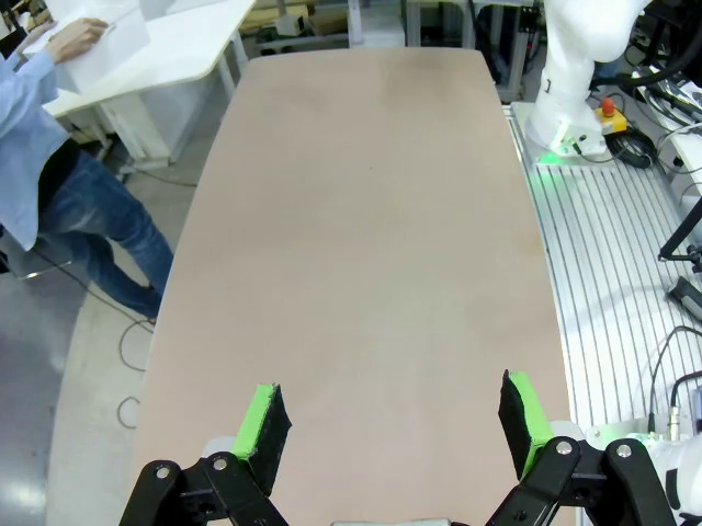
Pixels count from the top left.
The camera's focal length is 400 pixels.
Q1. For this photo, is point (142, 133) or point (358, 189) closer to the camera? Tell me briefly.
A1. Point (358, 189) is nearer the lens.

Q2. Which is the more faraway one, point (482, 441) or point (453, 115)? Tell me briefly.
A2. Point (453, 115) is deeper.

Q3. Range to point (411, 33)? Round it. Tell me briefly.
A3. Estimated at 184 cm.

Q4. From where this photo was taken, how far away is point (528, 272)? Round it. Tell me briefly.
A4. It's about 56 cm away.

Q5. camera to point (24, 333) distance pls
Round it. Tell me briefly.
A5. 165 cm.

Q6. How far apart, point to point, are point (528, 272) and point (358, 189)? Round it. Tell me briefly.
A6. Straight line: 31 cm.

